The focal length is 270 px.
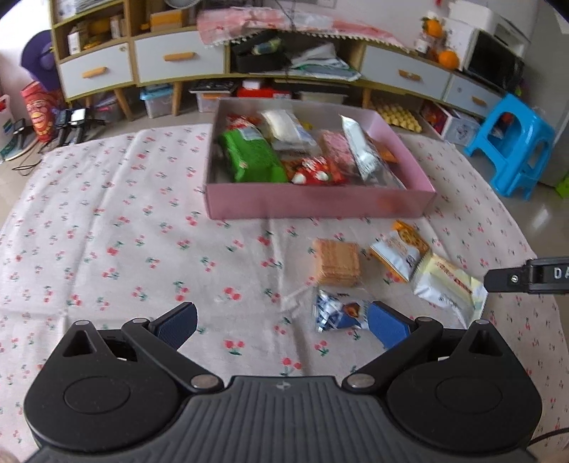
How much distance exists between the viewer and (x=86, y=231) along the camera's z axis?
229 millimetres

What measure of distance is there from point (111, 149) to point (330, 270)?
0.353 meters

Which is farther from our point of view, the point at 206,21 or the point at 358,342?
the point at 206,21

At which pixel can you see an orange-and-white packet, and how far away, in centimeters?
(400,251), 24.2 centimeters

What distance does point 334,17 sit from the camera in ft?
2.525

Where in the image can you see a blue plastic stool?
(516, 142)

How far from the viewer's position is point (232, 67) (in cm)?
86.8

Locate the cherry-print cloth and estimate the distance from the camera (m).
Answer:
(117, 232), 0.233 m

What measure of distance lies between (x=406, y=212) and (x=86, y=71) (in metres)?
1.235

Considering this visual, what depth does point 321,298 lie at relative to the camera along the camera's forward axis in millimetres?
211

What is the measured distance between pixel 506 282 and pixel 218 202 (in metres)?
0.250

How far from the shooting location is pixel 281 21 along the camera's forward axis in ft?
2.390

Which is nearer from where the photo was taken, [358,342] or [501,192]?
[358,342]

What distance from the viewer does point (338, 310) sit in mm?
196

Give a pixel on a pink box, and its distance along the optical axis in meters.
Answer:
[320, 203], 0.253 meters

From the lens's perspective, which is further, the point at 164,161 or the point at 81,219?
the point at 164,161

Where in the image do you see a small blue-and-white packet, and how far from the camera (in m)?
(338, 313), 0.195 m

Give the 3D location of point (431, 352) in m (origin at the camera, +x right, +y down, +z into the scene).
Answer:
(0.054, 0.040, 0.079)

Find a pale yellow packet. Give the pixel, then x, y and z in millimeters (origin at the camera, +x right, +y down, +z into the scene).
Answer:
(448, 285), at (162, 42, 219)

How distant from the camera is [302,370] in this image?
0.579 feet

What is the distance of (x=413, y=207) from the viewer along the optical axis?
0.905ft

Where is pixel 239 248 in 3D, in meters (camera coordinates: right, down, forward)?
(-0.038, 0.005, 0.235)

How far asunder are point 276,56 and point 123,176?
2.771ft
